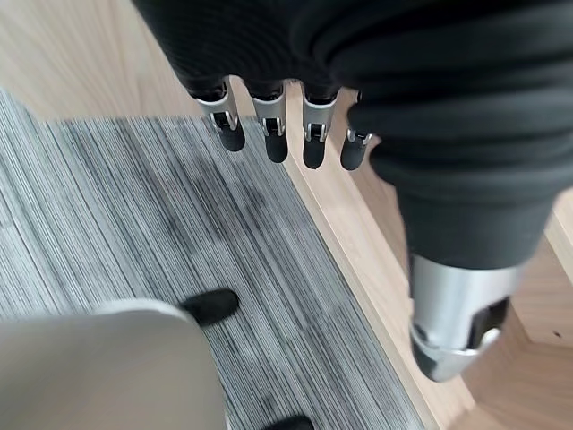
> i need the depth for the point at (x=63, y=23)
0.34 meters
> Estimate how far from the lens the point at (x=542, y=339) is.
0.67 meters
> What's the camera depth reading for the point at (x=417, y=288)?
0.08 meters
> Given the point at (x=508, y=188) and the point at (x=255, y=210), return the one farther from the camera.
the point at (x=255, y=210)
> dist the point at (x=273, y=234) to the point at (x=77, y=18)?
0.45 meters
